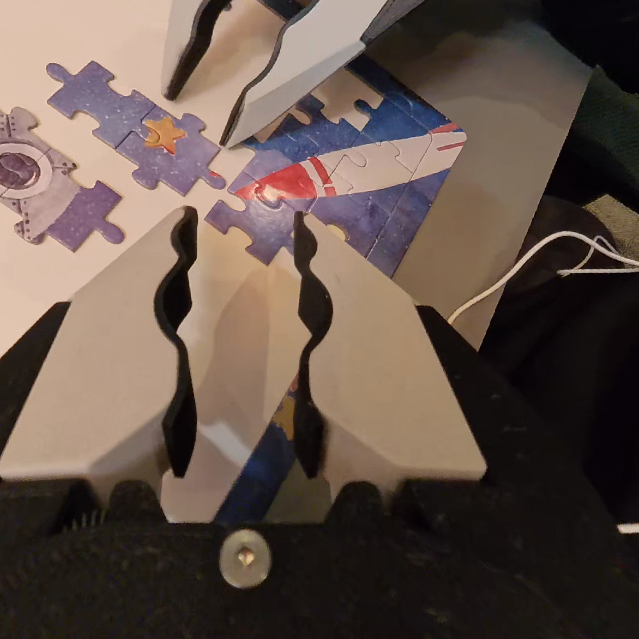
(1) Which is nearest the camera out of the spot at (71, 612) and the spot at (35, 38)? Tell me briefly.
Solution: The spot at (71, 612) is nearer the lens.
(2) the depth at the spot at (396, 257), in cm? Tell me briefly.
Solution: 19.4 centimeters.
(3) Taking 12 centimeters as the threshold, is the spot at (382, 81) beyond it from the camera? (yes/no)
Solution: yes
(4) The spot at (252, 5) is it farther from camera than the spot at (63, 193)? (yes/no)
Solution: yes
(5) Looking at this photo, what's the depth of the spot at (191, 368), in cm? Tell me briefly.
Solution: That's 15.1 centimeters.
